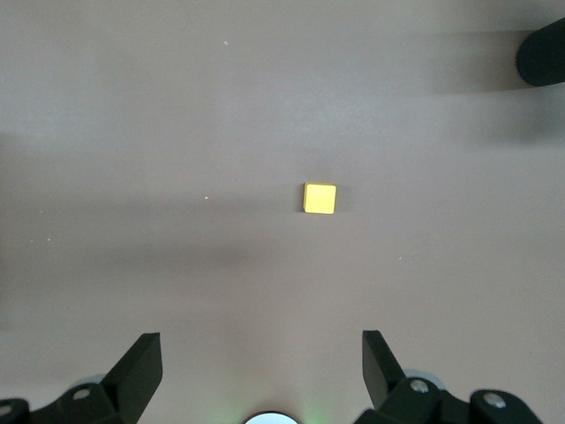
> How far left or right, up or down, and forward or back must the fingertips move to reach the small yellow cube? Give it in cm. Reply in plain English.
7.4 centimetres right, 4.3 centimetres up and 43.4 centimetres forward from the fingertips.
